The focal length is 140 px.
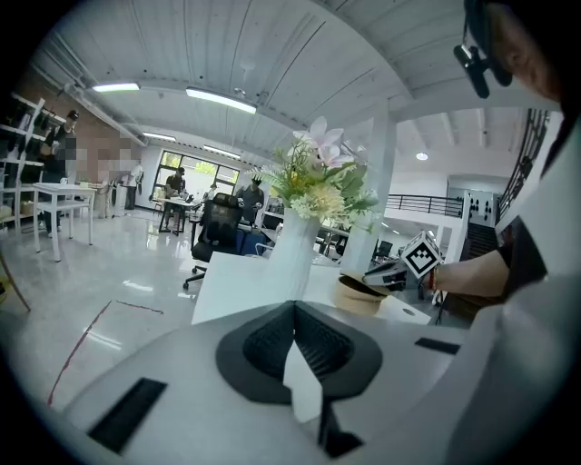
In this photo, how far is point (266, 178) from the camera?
9.33 inches

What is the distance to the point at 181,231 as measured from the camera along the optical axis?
9.781 ft

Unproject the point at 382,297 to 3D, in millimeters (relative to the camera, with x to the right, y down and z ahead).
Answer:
(292, 207, 367)

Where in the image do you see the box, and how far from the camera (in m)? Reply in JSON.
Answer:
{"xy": [356, 302], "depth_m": 0.347}

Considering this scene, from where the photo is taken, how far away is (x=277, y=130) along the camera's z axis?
8.846ft

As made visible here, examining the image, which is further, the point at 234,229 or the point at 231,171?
the point at 231,171

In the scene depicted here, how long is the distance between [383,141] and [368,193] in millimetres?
1619

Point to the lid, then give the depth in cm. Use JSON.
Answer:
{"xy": [378, 289], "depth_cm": 33.2}

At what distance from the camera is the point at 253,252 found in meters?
1.765

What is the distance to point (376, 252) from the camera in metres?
4.922

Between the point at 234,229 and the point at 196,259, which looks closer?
the point at 196,259

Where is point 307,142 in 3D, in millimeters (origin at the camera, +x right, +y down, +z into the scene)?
(20, -114, 154)

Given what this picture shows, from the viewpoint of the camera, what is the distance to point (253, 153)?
3796mm

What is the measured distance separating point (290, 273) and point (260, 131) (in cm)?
373.1

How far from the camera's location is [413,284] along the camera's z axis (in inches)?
9.38

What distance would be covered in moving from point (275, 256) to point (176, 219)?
14.281 feet

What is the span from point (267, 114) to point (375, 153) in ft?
6.606

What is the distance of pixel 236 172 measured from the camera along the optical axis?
4.387 metres

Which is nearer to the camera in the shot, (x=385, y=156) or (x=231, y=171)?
(x=385, y=156)
